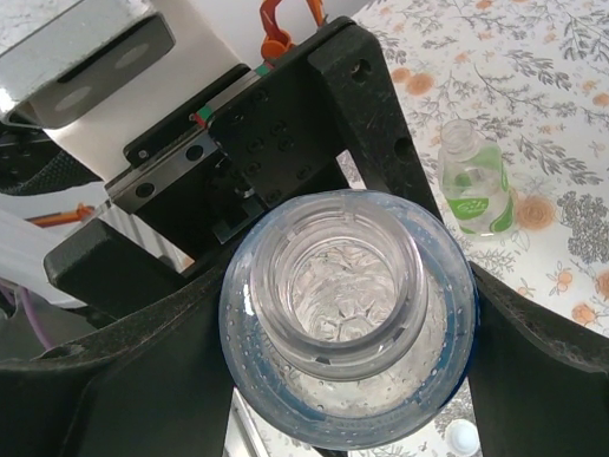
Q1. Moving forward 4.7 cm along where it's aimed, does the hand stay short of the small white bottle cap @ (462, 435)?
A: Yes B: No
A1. B

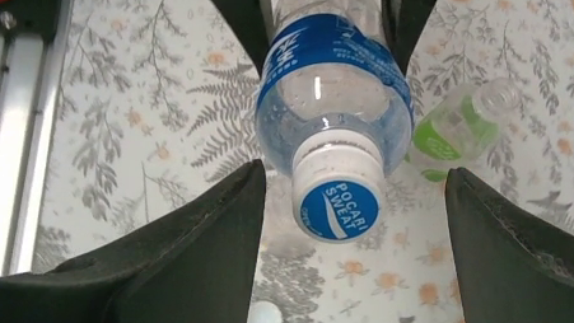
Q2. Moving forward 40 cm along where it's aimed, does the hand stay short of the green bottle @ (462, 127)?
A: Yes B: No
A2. B

